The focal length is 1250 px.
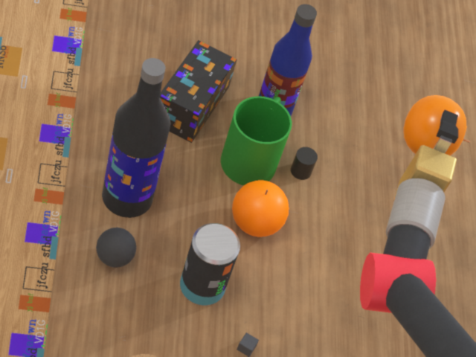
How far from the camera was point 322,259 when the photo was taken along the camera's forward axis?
184.8cm

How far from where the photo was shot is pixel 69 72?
10.092 feet

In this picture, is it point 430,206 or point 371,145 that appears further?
point 371,145

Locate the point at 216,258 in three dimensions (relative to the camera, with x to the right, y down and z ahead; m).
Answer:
(-0.029, 0.107, 1.671)

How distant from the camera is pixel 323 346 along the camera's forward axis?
1.765 metres

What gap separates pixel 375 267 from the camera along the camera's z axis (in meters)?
1.404

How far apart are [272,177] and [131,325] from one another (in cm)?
34.4

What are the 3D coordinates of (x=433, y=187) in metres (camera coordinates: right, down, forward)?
(0.235, 0.011, 1.495)

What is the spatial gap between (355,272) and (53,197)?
118.1cm

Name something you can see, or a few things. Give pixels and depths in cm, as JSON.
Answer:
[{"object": "bottle", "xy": [137, 146], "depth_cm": 168.3}]

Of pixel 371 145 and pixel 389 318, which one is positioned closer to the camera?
pixel 389 318

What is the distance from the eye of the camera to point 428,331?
130.9 centimetres

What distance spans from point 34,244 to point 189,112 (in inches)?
39.89

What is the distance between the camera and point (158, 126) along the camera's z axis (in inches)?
65.88

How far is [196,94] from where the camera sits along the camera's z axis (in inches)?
74.44

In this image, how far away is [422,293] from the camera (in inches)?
53.74

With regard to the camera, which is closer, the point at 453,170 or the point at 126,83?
the point at 453,170

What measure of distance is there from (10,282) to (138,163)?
108.9 cm
